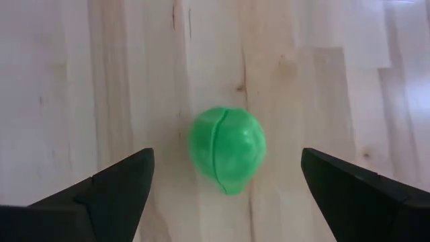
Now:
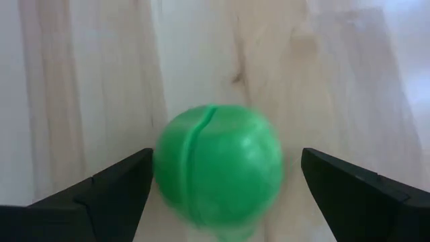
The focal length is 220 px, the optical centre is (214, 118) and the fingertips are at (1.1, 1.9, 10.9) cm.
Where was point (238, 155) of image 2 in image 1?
[240, 139]
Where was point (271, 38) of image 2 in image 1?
[265, 62]
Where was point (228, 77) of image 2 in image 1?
[234, 87]
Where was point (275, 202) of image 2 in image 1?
[258, 170]
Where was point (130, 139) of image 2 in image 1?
[165, 125]
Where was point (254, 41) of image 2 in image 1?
[253, 63]
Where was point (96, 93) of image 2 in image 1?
[142, 90]
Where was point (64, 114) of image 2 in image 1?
[119, 104]
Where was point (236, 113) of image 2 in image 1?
[241, 115]
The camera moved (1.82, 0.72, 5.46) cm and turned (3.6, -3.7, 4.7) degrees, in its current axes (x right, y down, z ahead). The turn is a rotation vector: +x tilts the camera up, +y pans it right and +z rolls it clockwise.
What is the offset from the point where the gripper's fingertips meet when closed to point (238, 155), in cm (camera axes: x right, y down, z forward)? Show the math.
In image 1: (240, 139)
Lens distortion: small
Without the rotation = (240, 139) rotated by (-3.6, 3.7, -4.7) degrees = (257, 150)
Disparity in x = 257 - 238 = 19 px
Pixels from centre = 257 - 214 = 43 px
Depth = (focal length · move right - pixels from centre · move ahead) / disparity = (220 · 1.82 - 43 · 5.46) / 19 = (400.4 - 234.78) / 19 = 165.62 / 19 = 8.7 cm
Right of the camera = (x - centre x) · depth / focal length = (238 - 214) · 8.7 / 220 = 0.9 cm
Down from the camera = (y - centre y) · depth / focal length = (155 - 118) · 8.7 / 220 = 1.5 cm
Offset = (right, down, depth) - fingertips = (0.9, 1.5, 8.7) - (1.1, 1.9, 10.9) = (-0.2, -0.4, -2.2) cm
Is that point where the fingertips would close? maybe
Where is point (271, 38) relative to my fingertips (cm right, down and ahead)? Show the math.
In image 1: (265, 62)
Lens distortion: small
Without the rotation = (265, 62) rotated by (-3.6, 3.7, -4.7) degrees = (275, 71)
Disparity in y = 71 - 38 = 33 px
Pixels from centre = 71 - 118 = -47 px
Depth = (focal length · move down - pixels from centre · move ahead) / disparity = (220 · 0.72 - (-47) · 5.46) / 33 = (158.4 - (-256.62)) / 33 = 415.02 / 33 = 12.6 cm
Right of the camera = (x - centre x) · depth / focal length = (271 - 214) · 12.6 / 220 = 3.3 cm
Down from the camera = (y - centre y) · depth / focal length = (38 - 118) · 12.6 / 220 = -4.6 cm
Offset = (right, down, depth) - fingertips = (3.3, -4.6, 12.6) - (1.1, 1.9, 10.9) = (2.2, -6.5, 1.7) cm
Is that point where the fingertips would close? no
